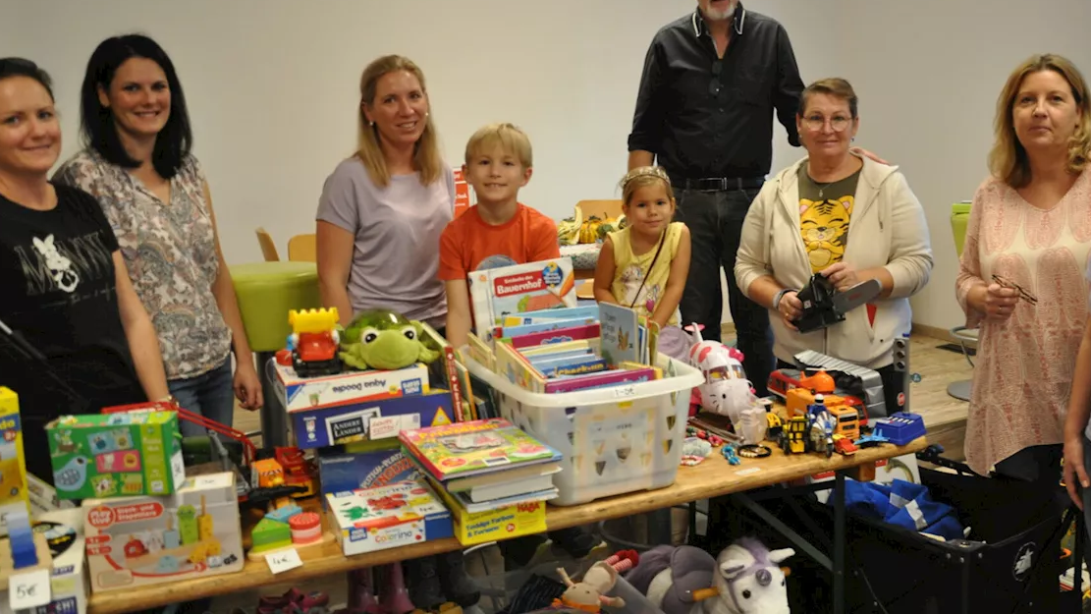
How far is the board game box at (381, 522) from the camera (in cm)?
163.8
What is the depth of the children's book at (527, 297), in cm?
216.6
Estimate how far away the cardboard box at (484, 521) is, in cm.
165.1
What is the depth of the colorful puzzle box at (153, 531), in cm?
150.9
